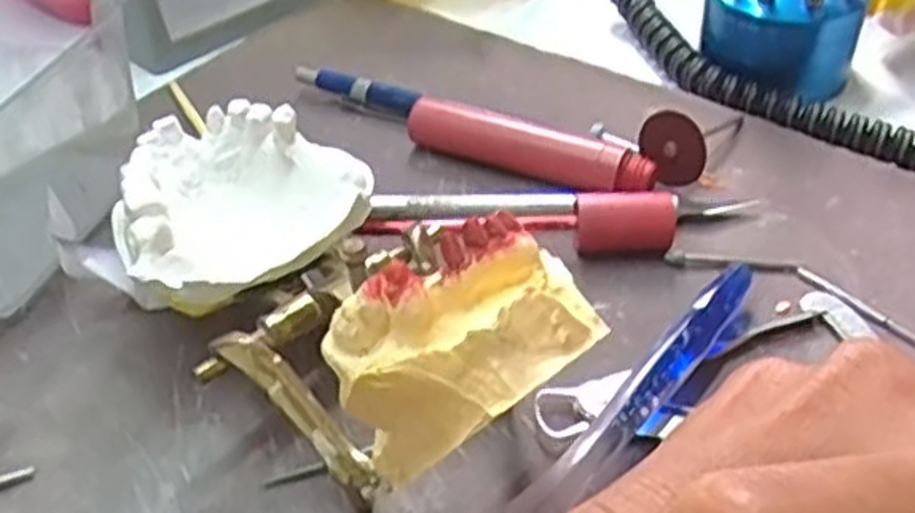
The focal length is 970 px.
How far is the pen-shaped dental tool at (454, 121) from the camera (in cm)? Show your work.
Opposite edges: (295, 77), (655, 178)
Real size across the line of sight ≈ 13.2 cm
Size in pixels = sqrt((655 - 295)^2 + (178 - 77)^2) = 374 px
Distance from the camera = focal length * real size / size in pixels = 970 * 13.2 / 374 = 34.2 cm
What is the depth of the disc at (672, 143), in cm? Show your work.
Opposite edges: (672, 109), (672, 186)
Real size across the line of sight ≈ 2.6 cm
Size in pixels = 186 - 109 = 77 px
Distance from the camera = focal length * real size / size in pixels = 970 * 2.6 / 77 = 32.8 cm
